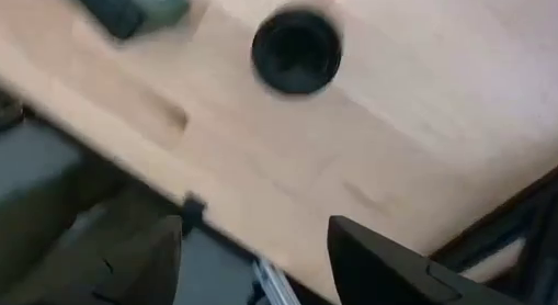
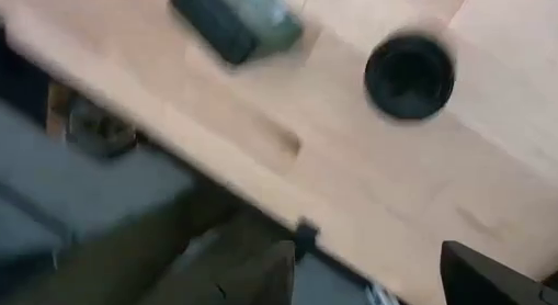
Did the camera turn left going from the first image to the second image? yes
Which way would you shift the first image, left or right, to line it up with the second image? right
